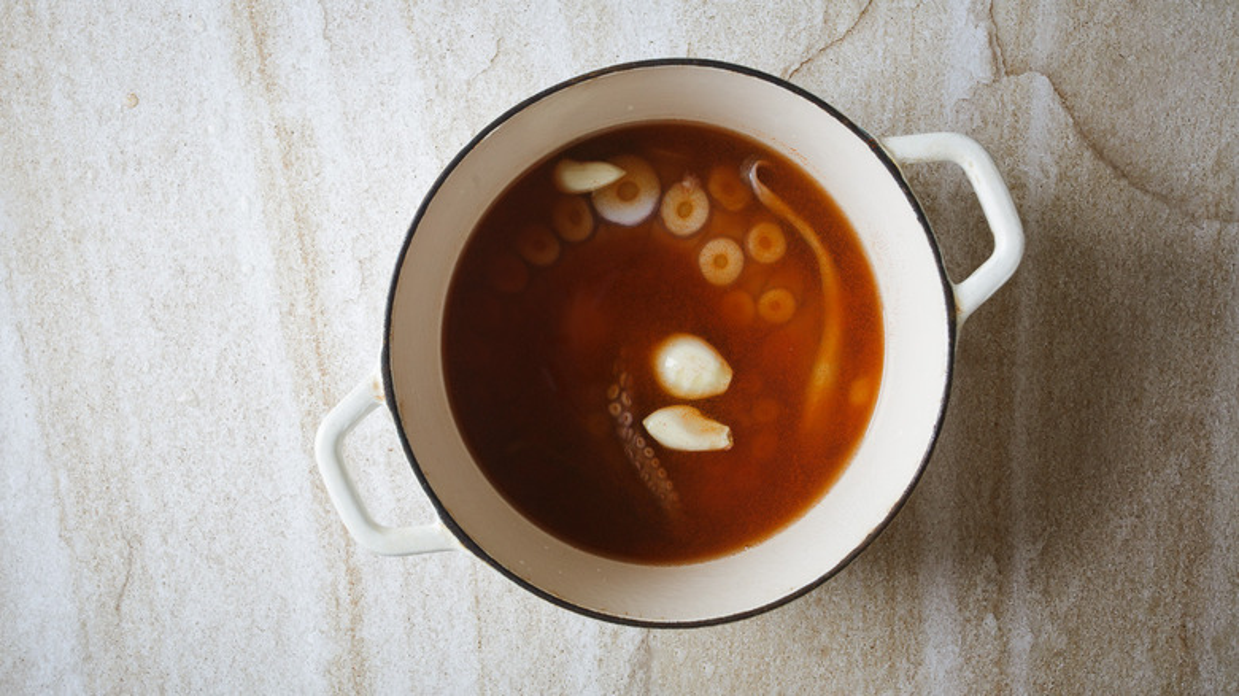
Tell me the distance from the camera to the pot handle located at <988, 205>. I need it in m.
0.534 meters

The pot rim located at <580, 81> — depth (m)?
0.534 meters

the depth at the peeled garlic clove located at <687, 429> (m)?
0.589 meters

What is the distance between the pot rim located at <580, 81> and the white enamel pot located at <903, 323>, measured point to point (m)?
0.174 meters

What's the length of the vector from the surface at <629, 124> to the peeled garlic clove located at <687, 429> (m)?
0.136 meters

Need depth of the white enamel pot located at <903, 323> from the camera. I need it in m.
0.578 meters

